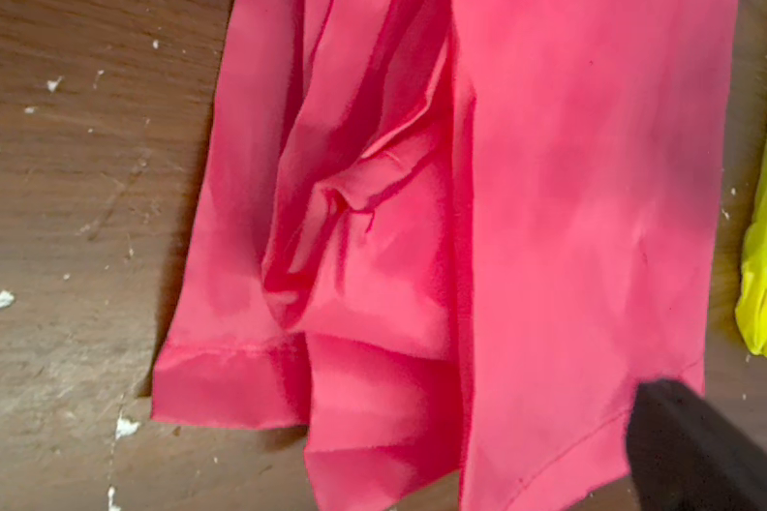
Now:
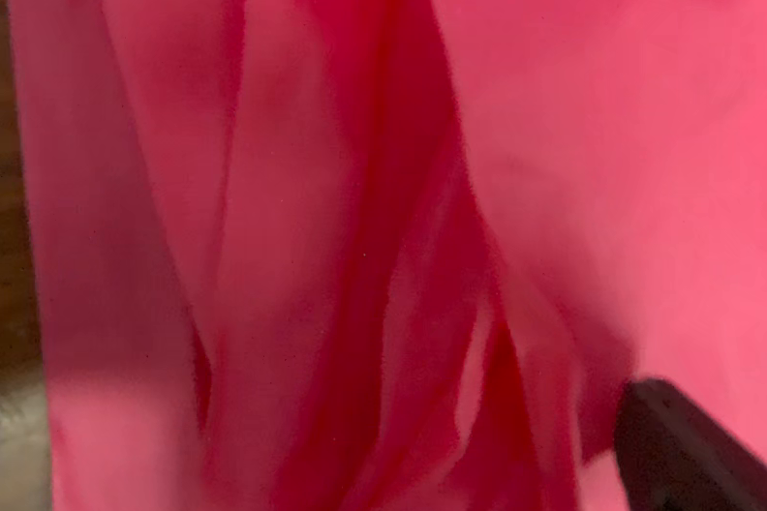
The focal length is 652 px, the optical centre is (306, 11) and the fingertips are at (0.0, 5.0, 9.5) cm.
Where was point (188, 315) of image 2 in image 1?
[294, 61]
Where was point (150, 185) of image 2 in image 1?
out of view
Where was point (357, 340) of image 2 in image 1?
[374, 81]
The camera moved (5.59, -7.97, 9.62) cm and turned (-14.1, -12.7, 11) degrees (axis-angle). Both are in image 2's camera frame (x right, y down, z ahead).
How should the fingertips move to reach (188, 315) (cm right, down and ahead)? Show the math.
Match in image 1: (294, 61)
Lens distortion: small
Without the rotation = (294, 61) rotated by (14.1, 12.7, -11) degrees = (435, -114)
Shift in y = -114 - 315 = -429 px
Pixels from centre = -114 - 11 = -125 px
Depth = (focal length * move down - pixels from centre * move ahead) / shift = (652 * (-7.97) - (-125) * 9.62) / (-429) = (-5196.44 - (-1202.5)) / (-429) = -3993.94 / (-429) = 9.3 cm
Right of the camera ≈ -1.7 cm
Down from the camera ≈ 4.0 cm
From the fingertips = (right, down, depth) - fingertips = (-1.7, 4.0, 9.3) - (0.0, 5.0, 9.5) = (-1.7, -1.0, -0.2) cm
Between the fingers? yes
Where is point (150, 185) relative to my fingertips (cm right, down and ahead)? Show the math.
Match in image 1: out of view, so can't triangulate
Estimated depth ≈ 9.5 cm
Right of the camera ≈ -2.3 cm
Down from the camera ≈ 2.3 cm
From the fingertips = (right, down, depth) - fingertips = (-2.3, 2.3, 9.5) - (0.0, 5.0, 9.5) = (-2.3, -2.7, 0.0) cm
Between the fingers? no
